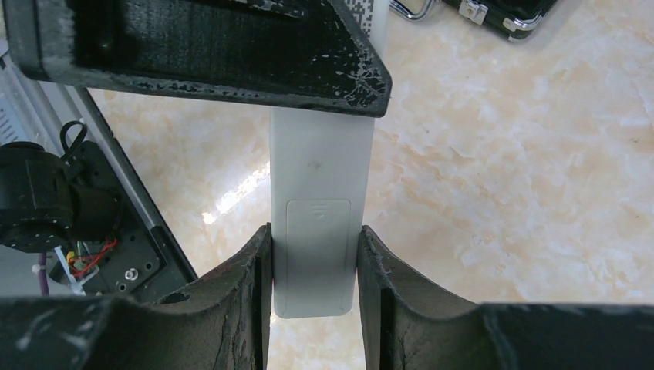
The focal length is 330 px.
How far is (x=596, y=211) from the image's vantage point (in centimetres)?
31.1

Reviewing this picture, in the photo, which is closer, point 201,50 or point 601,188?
point 201,50

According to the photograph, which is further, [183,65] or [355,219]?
[355,219]

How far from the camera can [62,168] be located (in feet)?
1.058

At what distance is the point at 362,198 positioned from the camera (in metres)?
0.124

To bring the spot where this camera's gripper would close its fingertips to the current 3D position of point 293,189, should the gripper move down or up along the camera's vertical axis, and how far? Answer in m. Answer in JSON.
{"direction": "up", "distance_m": 0.020}

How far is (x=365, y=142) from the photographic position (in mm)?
115

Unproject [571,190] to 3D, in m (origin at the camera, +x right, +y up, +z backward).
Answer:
(0.235, -0.003, -0.317)

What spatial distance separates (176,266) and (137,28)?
35.2 cm

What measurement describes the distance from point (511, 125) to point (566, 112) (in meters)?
0.053

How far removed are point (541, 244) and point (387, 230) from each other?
0.478 feet

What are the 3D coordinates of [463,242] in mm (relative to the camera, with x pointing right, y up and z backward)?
(134, -55, -329)

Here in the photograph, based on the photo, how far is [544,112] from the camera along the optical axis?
33.3cm

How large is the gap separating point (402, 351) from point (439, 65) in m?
0.358

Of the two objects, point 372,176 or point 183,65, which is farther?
point 372,176

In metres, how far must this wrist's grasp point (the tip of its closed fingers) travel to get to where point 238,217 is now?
0.248

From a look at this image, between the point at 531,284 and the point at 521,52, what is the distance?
23.6 cm

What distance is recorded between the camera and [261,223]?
0.371m

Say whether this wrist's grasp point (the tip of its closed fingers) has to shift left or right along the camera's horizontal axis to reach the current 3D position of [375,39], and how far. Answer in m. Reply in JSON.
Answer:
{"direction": "right", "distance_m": 0.018}

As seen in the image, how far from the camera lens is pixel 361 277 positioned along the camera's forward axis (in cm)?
12.2

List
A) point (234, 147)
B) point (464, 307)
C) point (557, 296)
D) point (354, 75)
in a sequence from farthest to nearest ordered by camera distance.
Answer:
point (234, 147)
point (557, 296)
point (354, 75)
point (464, 307)

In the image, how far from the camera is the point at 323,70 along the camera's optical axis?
94 millimetres

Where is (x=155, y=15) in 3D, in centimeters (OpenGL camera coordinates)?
(-4.0, 3.9, -7.6)

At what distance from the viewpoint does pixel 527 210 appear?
12.68 inches

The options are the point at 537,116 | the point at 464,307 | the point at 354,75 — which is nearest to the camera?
the point at 464,307

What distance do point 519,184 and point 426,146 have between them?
0.098 meters

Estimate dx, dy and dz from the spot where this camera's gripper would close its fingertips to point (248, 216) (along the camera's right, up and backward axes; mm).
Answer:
(-84, -12, -226)
